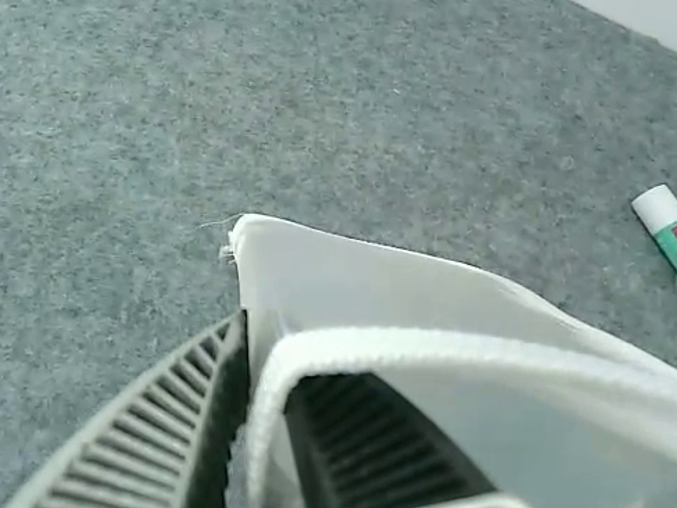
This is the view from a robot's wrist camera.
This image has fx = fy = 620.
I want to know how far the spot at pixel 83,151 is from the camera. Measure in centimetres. about 33.0 cm
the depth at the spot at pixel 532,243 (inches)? about 14.2 in
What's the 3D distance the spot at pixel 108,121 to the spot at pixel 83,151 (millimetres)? about 26 mm
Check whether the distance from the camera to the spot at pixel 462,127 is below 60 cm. yes
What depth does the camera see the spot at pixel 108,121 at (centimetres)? about 34.5 cm
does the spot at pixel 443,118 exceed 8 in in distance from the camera yes
